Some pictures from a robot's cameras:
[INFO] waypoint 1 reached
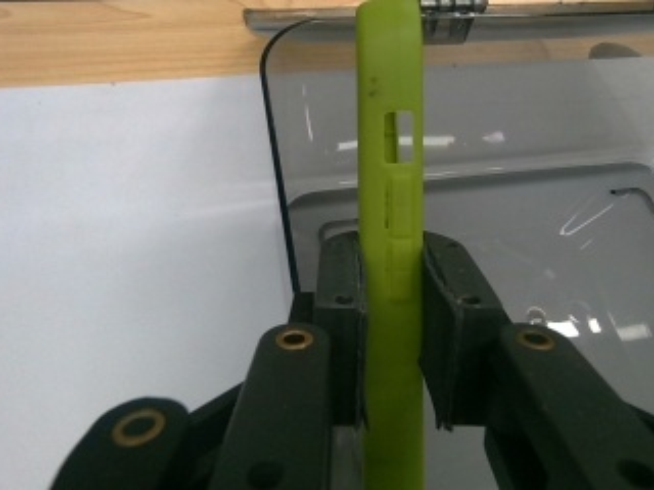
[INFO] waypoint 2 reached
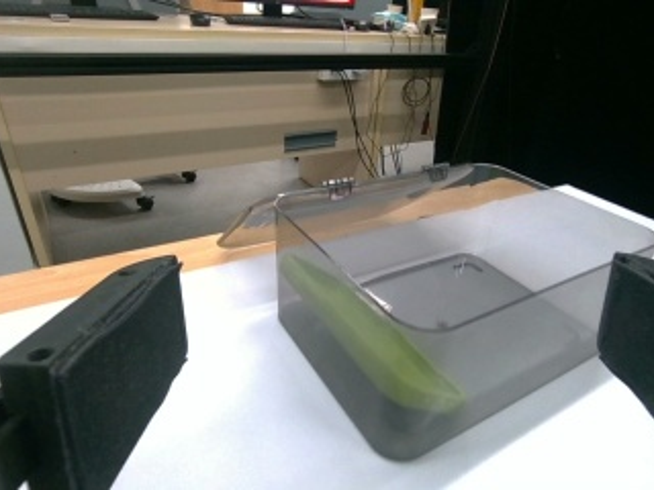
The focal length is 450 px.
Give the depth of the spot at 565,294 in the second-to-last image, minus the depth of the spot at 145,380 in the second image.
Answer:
13.5 cm
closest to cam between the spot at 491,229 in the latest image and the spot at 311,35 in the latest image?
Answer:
The spot at 491,229 in the latest image
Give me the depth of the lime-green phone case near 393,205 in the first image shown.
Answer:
Approx. 9.5 cm
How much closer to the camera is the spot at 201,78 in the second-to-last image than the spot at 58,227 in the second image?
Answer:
149.3 cm
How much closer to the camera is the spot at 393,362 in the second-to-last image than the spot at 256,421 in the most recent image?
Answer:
17.3 cm
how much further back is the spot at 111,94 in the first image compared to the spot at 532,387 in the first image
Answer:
Approx. 18.4 cm
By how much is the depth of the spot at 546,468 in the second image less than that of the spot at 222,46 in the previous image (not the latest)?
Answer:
4.5 cm
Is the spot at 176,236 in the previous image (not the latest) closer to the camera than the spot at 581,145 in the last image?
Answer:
Yes
